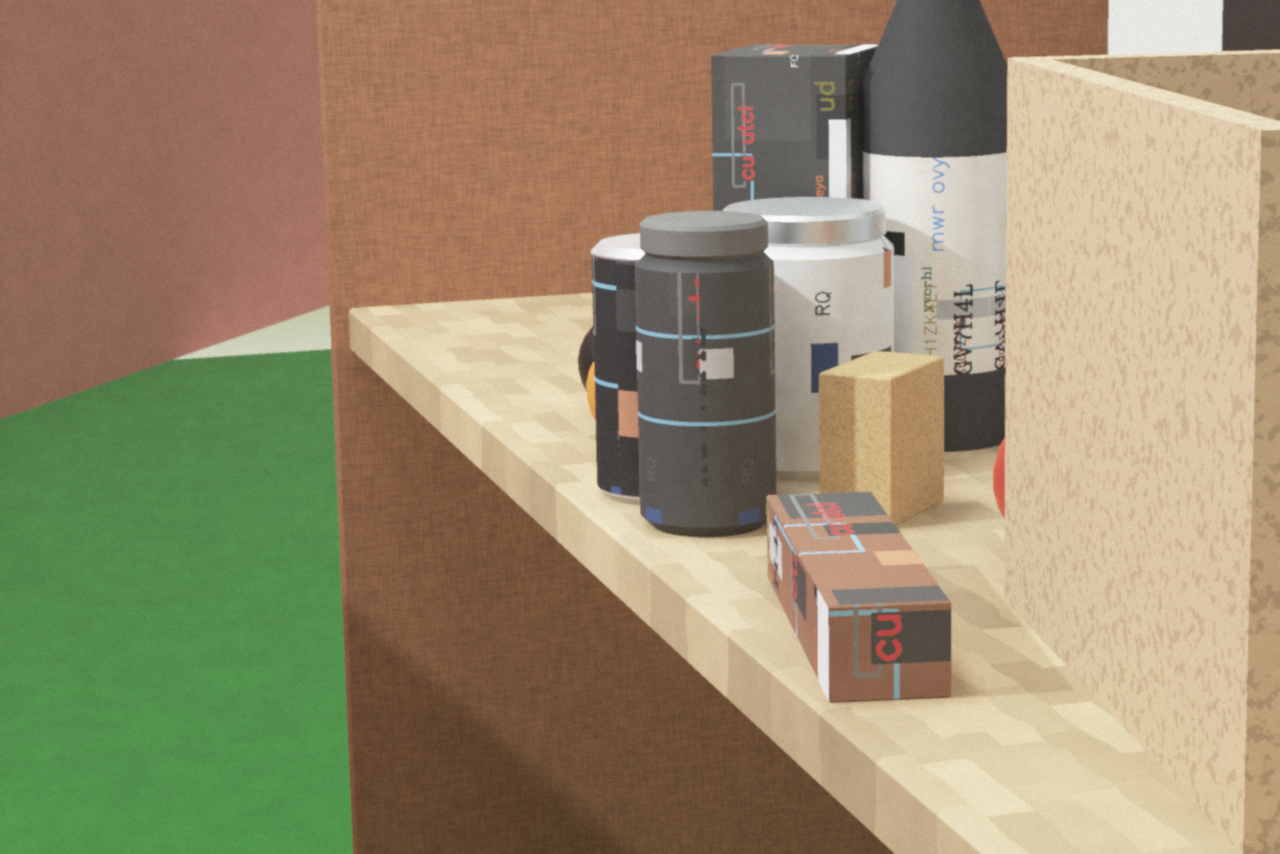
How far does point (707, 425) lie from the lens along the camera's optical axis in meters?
1.23

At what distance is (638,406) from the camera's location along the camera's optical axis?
1.26m

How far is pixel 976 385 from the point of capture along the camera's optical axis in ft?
4.63

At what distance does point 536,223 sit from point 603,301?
2.092ft

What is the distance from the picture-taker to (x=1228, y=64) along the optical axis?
3.574ft

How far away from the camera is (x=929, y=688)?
100.5 cm

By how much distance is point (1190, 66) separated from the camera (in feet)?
3.57

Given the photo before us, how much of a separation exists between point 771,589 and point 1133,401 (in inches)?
10.15

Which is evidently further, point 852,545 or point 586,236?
point 586,236

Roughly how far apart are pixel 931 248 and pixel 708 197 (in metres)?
0.58

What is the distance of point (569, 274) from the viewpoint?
1.95 meters

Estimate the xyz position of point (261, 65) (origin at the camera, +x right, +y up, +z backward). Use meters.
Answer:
(-0.821, 0.784, -6.038)

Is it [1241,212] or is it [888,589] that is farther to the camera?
[888,589]

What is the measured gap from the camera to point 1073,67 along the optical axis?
1.04m

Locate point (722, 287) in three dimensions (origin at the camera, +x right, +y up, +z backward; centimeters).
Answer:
(3.6, 6.1, -122.2)

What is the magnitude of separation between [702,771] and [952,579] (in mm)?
900

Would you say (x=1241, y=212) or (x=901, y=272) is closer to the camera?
(x=1241, y=212)

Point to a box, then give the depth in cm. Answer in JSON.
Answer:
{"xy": [858, 598], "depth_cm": 100.5}
